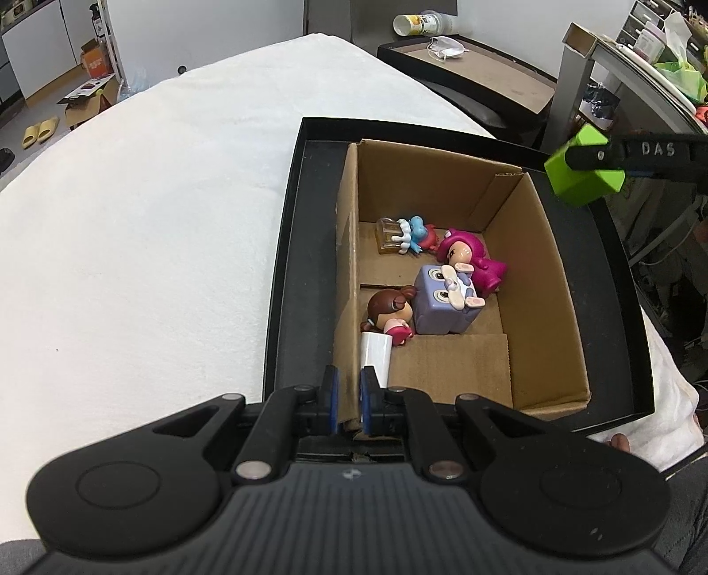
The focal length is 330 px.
the spot at [185, 63] depth estimate - 42 inches
the spot at [166, 304] depth estimate - 10 inches
the spot at [488, 38] depth estimate - 27 inches
the spot at [401, 325] depth estimate - 9 inches
the spot at [452, 201] depth estimate - 11 inches
point-to-point distance the spot at [452, 201]–the spot at [399, 563] - 11 inches
